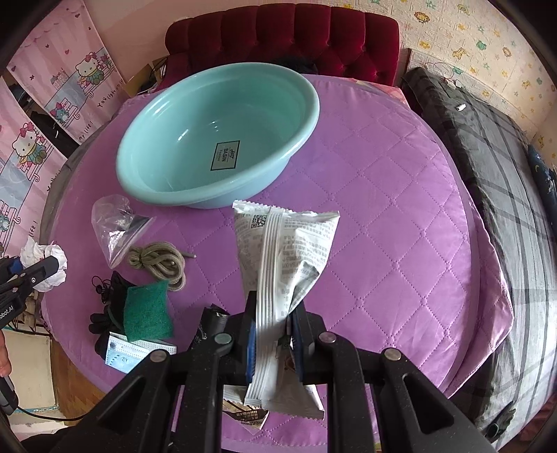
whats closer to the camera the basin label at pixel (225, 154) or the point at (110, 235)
point at (110, 235)
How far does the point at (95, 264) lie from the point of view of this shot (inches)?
10.5
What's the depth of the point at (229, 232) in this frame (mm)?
262
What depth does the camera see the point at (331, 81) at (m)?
0.357
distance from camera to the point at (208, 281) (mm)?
244
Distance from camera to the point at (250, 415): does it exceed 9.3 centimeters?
Yep
